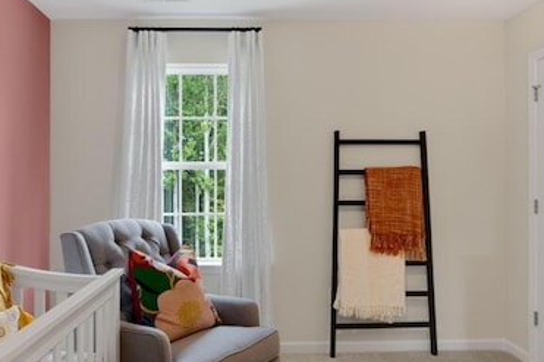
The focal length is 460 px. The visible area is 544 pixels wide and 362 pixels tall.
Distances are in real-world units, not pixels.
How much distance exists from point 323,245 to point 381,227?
41 cm

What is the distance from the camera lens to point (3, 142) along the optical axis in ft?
8.45

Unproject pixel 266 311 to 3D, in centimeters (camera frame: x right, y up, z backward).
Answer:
(-4, -87, -305)

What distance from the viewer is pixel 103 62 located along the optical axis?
318 centimetres

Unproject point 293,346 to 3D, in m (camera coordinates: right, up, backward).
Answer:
(0.15, -1.15, -3.17)

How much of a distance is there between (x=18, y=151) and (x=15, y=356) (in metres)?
2.09

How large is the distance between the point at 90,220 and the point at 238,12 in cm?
174

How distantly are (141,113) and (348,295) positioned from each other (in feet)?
6.07

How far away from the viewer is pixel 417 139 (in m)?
3.30

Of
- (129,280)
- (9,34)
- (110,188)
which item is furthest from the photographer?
(110,188)

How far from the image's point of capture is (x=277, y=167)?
3.22 meters

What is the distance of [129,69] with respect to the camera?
10.2 ft

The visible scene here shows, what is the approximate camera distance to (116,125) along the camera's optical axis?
3.17 meters

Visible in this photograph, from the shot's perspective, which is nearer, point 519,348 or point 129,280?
point 129,280

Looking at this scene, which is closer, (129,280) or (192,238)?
(129,280)

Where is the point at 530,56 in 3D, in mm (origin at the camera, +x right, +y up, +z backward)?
(1640, 790, -3104)

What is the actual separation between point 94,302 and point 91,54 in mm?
2183

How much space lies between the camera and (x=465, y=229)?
333 centimetres

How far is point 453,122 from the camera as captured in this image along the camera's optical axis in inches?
132

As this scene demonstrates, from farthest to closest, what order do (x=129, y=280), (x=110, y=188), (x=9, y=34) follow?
(x=110, y=188) → (x=9, y=34) → (x=129, y=280)

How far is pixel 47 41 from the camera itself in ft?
10.3

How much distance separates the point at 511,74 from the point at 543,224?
1070 millimetres
